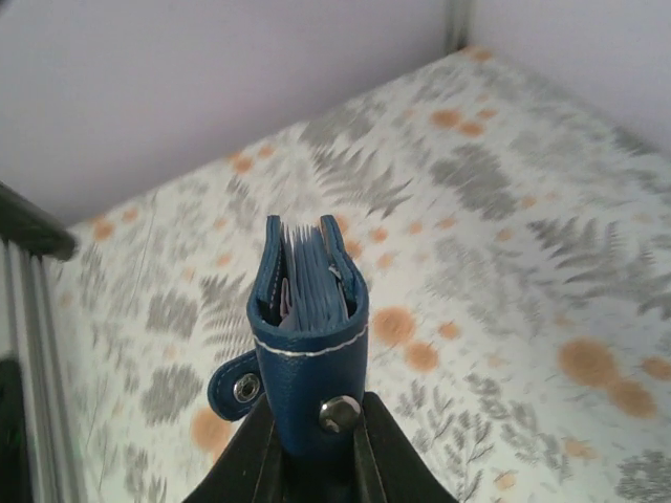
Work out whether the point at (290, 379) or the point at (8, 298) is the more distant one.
The point at (8, 298)

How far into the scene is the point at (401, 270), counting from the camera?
Around 48.4 cm

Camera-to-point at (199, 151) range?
Around 65.6 cm

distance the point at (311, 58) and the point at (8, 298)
Around 50.8 cm

